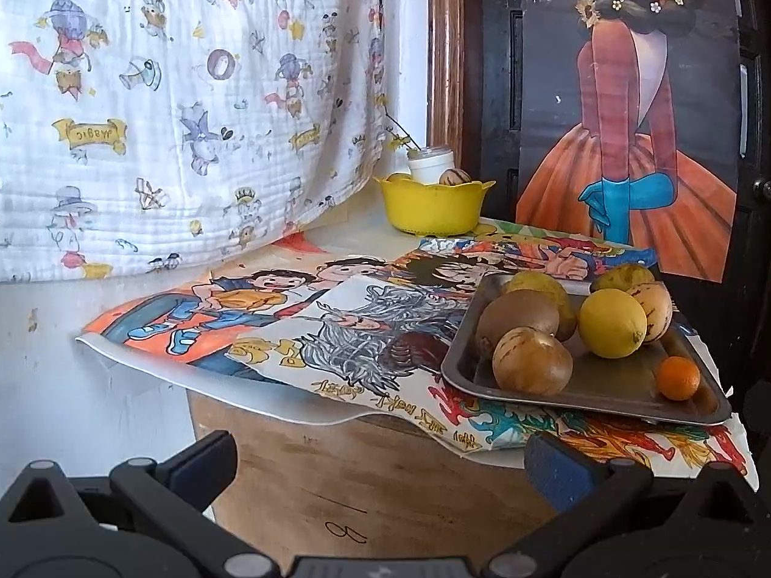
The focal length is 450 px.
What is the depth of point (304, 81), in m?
0.510
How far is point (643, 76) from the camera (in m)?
0.840
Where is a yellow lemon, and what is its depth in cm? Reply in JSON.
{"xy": [612, 321], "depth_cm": 31.3}
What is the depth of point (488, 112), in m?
1.017
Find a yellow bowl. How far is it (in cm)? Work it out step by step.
Position in the image: (419, 209)
Edges: (385, 206), (480, 208)
Apparent size = sqrt((480 - 385)^2 + (208 - 206)^2) = 95 px
True size: about 16.6 cm
Depth = focal length * true size / apparent size = 450 * 16.6 / 95 = 78.6 cm
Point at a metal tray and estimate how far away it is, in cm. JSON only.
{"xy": [602, 385], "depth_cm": 29.1}
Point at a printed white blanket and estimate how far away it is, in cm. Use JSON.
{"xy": [121, 88], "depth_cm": 29.5}
